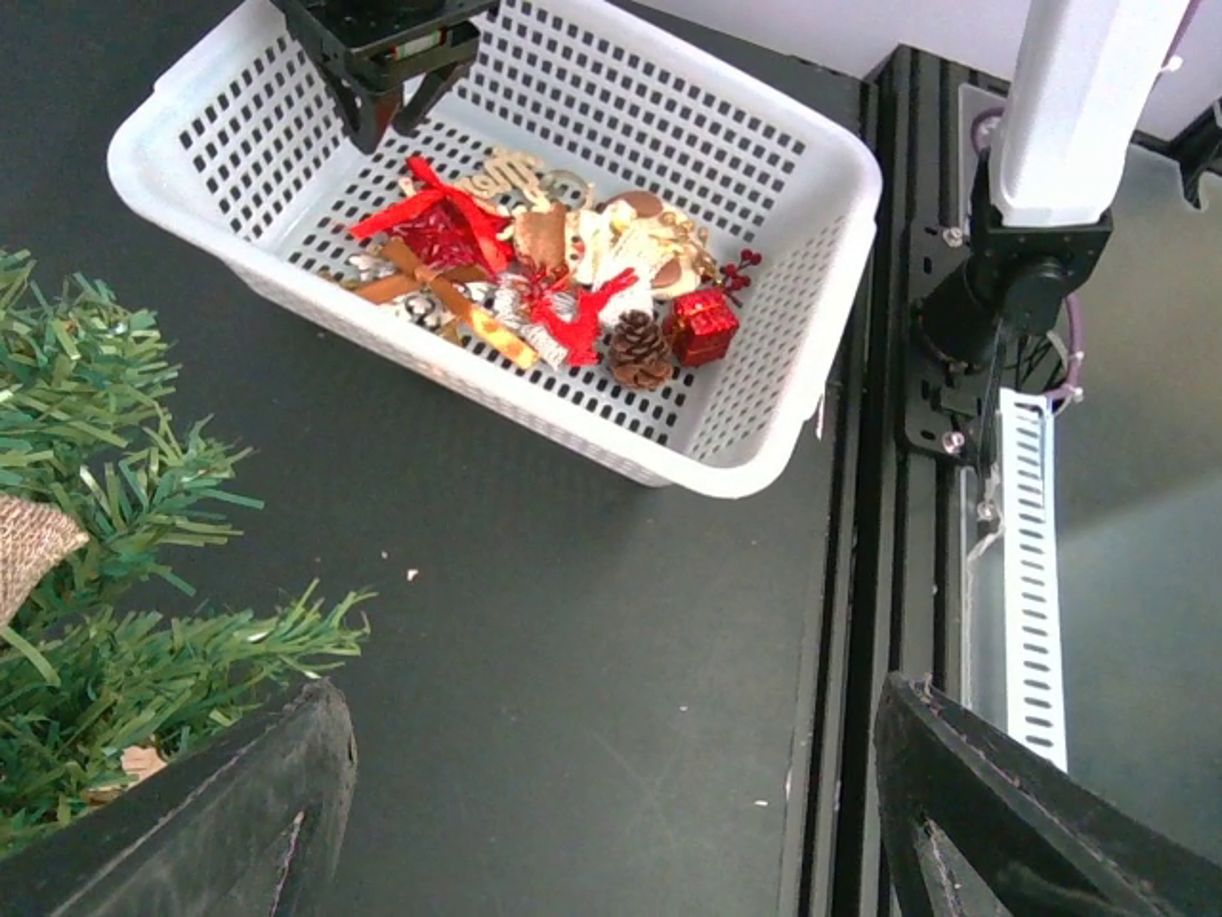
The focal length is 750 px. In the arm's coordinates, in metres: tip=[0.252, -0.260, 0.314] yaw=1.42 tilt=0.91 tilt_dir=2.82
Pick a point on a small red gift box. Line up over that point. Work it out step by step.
Small red gift box: pixel (701, 325)
Spot straight below the gripper: (493, 790)
Gap right in the picture ≈ 0.102 m
Gap up in the picture ≈ 0.255 m
Picture right, in the arm's axes = (cos(yaw), sin(yaw)) = (cos(1.42), sin(1.42)) = (0.150, 0.989)
Picture up, in the arm's axes = (-sin(yaw), cos(yaw)) = (-0.989, 0.150)
Move = gap right × picture right + gap up × picture up = 0.102 × (0.150, 0.989) + 0.255 × (-0.989, 0.150) = (-0.237, 0.139) m
Goal = tip + move = (0.252, -0.260) + (-0.237, 0.139) = (0.015, -0.121) m
Distance to move = √((-0.237)² + 0.139²) = 0.275 m
Already lined up (within 0.02 m)? 0.275 ≥ 0.02, so no
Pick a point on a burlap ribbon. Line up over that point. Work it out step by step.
Burlap ribbon: pixel (41, 535)
Spot straight below the gripper: (493, 790)
Gap right in the picture ≈ -0.096 m
Gap up in the picture ≈ 0.034 m
Picture right, in the arm's axes = (cos(yaw), sin(yaw)) = (cos(1.42), sin(1.42)) = (0.150, 0.989)
Picture up, in the arm's axes = (-sin(yaw), cos(yaw)) = (-0.989, 0.150)
Move = gap right × picture right + gap up × picture up = -0.096 × (0.150, 0.989) + 0.034 × (-0.989, 0.150) = (-0.048, -0.090) m
Goal = tip + move = (0.252, -0.260) + (-0.048, -0.090) = (0.204, -0.350) m
Distance to move = √((-0.048)² + (-0.090)²) = 0.102 m
Already lined up (within 0.02 m)? 0.102 ≥ 0.02, so no
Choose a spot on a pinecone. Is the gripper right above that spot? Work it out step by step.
Pinecone: pixel (638, 358)
Spot straight below the gripper: (493, 790)
Gap right in the picture ≈ 0.068 m
Gap up in the picture ≈ 0.239 m
Picture right, in the arm's axes = (cos(yaw), sin(yaw)) = (cos(1.42), sin(1.42)) = (0.150, 0.989)
Picture up, in the arm's axes = (-sin(yaw), cos(yaw)) = (-0.989, 0.150)
Move = gap right × picture right + gap up × picture up = 0.068 × (0.150, 0.989) + 0.239 × (-0.989, 0.150) = (-0.226, 0.103) m
Goal = tip + move = (0.252, -0.260) + (-0.226, 0.103) = (0.026, -0.157) m
Distance to move = √((-0.226)² + 0.103²) = 0.248 m
Lined up (within 0.02 m)? 0.248 ≥ 0.02, so no
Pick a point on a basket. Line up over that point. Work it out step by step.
Basket: pixel (235, 157)
Spot straight below the gripper: (493, 790)
Gap right in the picture ≈ -0.164 m
Gap up in the picture ≈ 0.306 m
Picture right, in the arm's axes = (cos(yaw), sin(yaw)) = (cos(1.42), sin(1.42)) = (0.150, 0.989)
Picture up, in the arm's axes = (-sin(yaw), cos(yaw)) = (-0.989, 0.150)
Move = gap right × picture right + gap up × picture up = -0.164 × (0.150, 0.989) + 0.306 × (-0.989, 0.150) = (-0.327, -0.116) m
Goal = tip + move = (0.252, -0.260) + (-0.327, -0.116) = (-0.075, -0.376) m
Distance to move = √((-0.327)² + (-0.116)²) = 0.347 m
Already lined up (within 0.02 m)? 0.347 ≥ 0.02, so no
